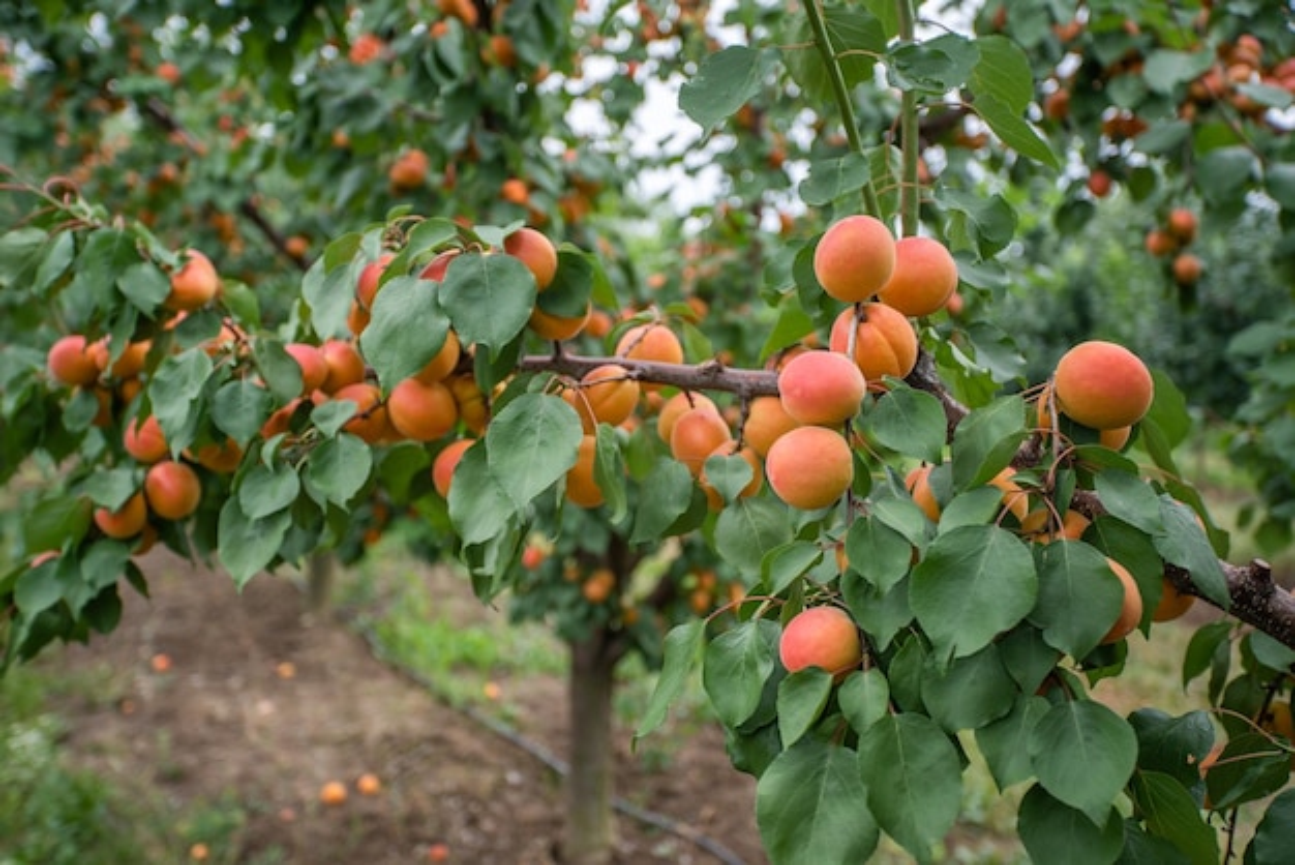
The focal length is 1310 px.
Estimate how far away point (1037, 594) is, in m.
0.604
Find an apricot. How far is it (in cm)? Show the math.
Location: (1103, 385)
Opposite edges: (1058, 371), (1151, 400)
Apparent span = √((1151 − 1058)² + (400 − 371)²) = 97 px
Physical span ≈ 5.0 cm
Distance = focal length × physical span ÷ apparent span = 1310 × 5.0 ÷ 97 = 67.5 cm
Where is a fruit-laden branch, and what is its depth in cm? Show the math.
Location: (663, 373)
Opposite edges: (520, 361), (776, 383)
Apparent span = √((776 − 520)² + (383 − 361)²) = 257 px
Physical span ≈ 15.7 cm
Distance = focal length × physical span ÷ apparent span = 1310 × 15.7 ÷ 257 = 80.0 cm
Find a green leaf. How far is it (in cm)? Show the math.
Location: (973, 588)
Opposite edges: (931, 642), (1016, 537)
Apparent span = √((1016 − 931)² + (642 − 537)²) = 135 px
Physical span ≈ 6.2 cm
Distance = focal length × physical span ÷ apparent span = 1310 × 6.2 ÷ 135 = 60.2 cm
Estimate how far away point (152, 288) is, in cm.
91.7
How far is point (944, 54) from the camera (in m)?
0.725
